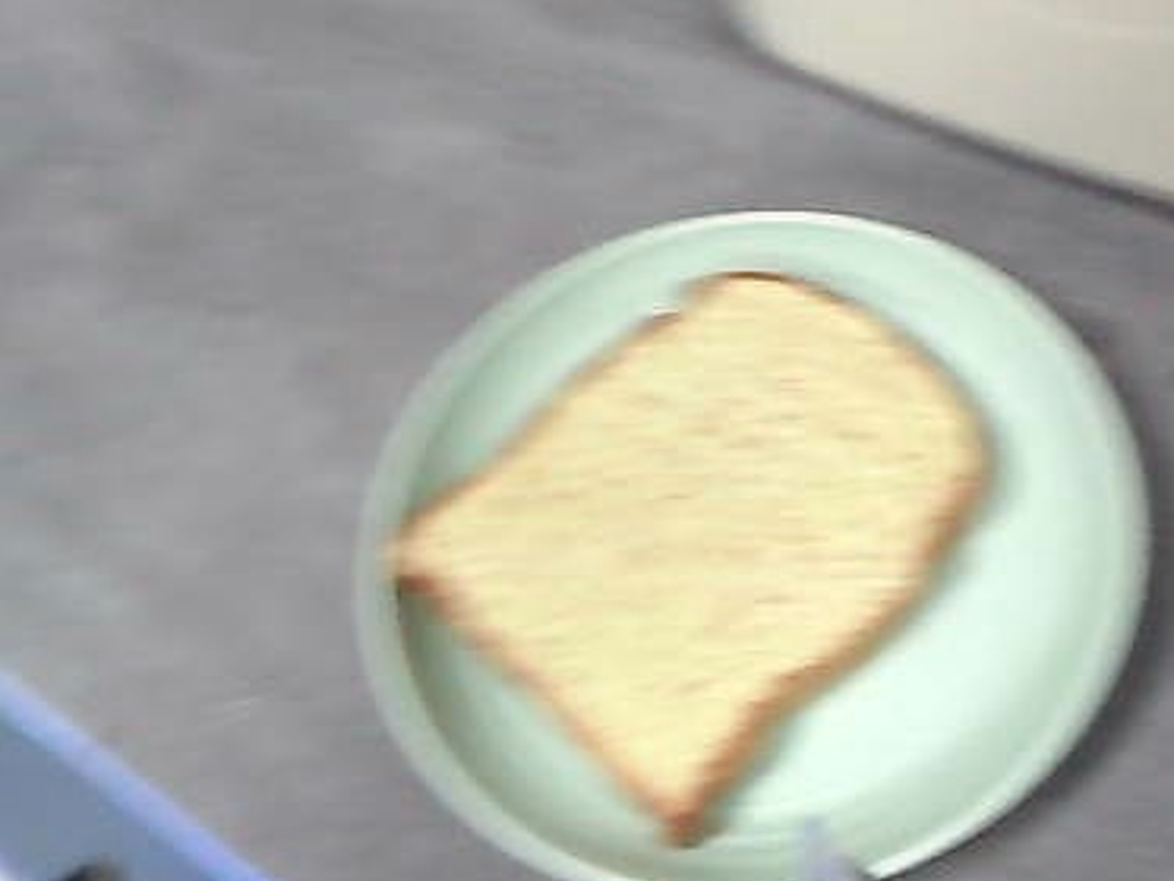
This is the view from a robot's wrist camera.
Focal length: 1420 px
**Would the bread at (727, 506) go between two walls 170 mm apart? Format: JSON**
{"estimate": true}

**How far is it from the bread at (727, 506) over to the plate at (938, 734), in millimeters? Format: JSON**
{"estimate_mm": 79}

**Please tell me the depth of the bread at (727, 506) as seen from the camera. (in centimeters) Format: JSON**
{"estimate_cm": 37.6}

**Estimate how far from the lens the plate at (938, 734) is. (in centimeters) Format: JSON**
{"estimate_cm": 35.2}

